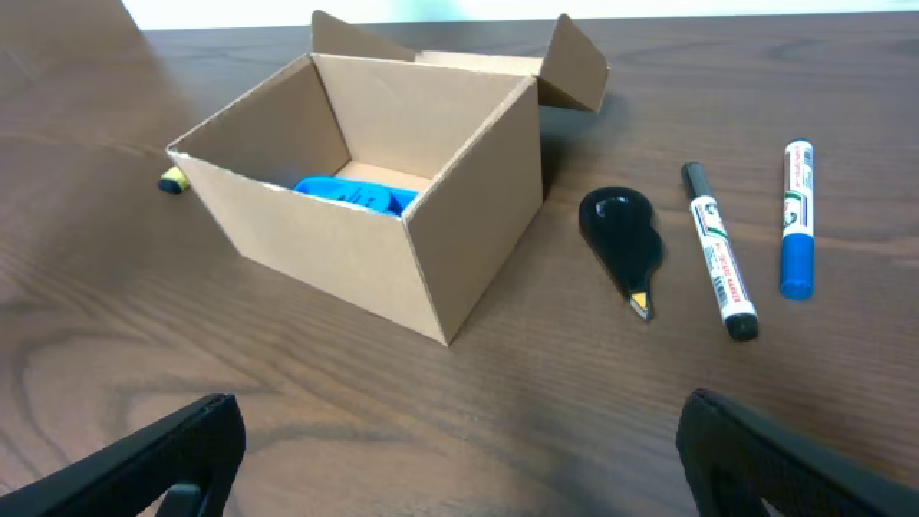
Relative to the jaws and in their own frame, the lid at (572, 69) is 2.9 inches right, 2.2 inches up and 9.8 inches forward.
Ignoring sideways offset, the black-capped marker at (738, 310) is ahead of the fingertips along the gripper's pointing direction by 5.2 inches.
The fingertips would draw even with the blue marker at (796, 286) after a forward move of 5.7 inches.
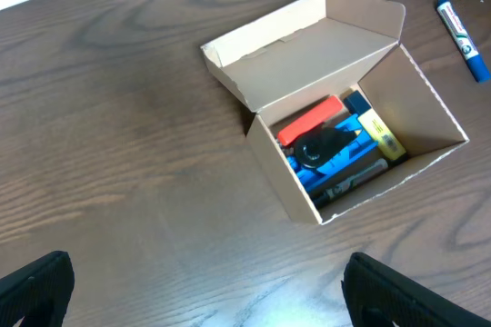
Relative to the jaws and in their own frame, the box at (319, 49) is 5.7 inches right, 1.5 inches up and 13.0 inches forward.
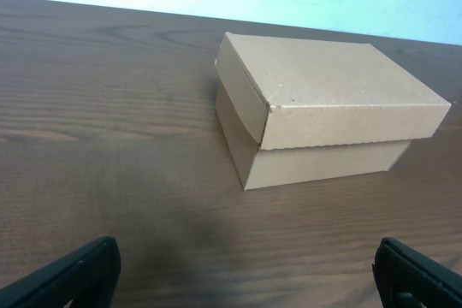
Relative to the jaws and in their own frame, the box at (325, 110) is 2.5 inches right, 0.2 inches up and 5.6 inches forward.
